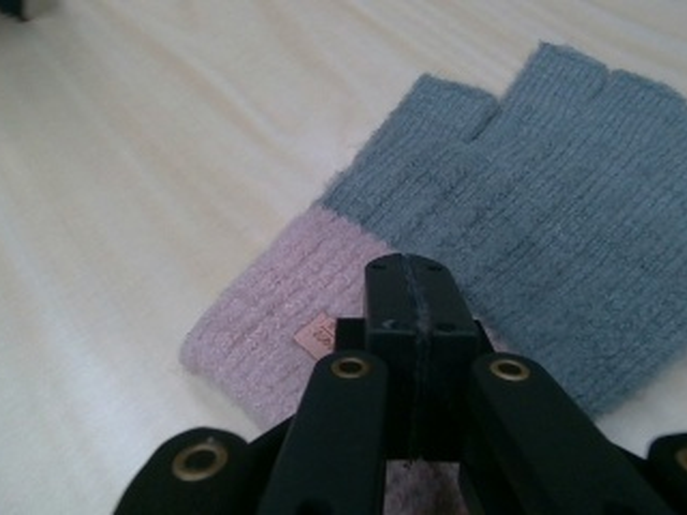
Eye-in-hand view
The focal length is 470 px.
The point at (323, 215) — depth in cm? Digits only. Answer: 14.2
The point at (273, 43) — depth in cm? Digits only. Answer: 17.9
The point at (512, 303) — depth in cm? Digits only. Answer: 10.7
